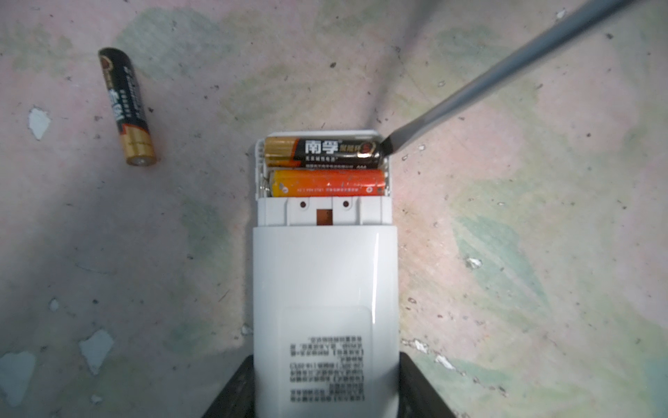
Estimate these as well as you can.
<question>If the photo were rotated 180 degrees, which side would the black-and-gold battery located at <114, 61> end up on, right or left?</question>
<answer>right</answer>
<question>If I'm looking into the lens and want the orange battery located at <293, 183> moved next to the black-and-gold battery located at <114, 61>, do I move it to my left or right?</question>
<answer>right</answer>
